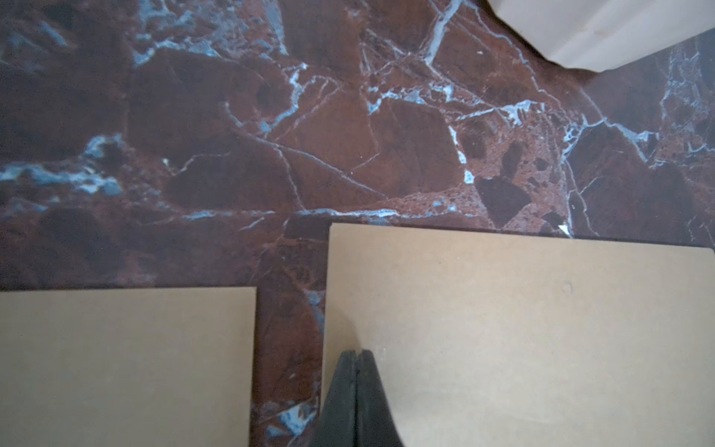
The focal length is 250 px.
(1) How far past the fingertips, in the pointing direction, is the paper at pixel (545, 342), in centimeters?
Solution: 2
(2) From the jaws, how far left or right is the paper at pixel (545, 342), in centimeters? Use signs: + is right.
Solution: 9
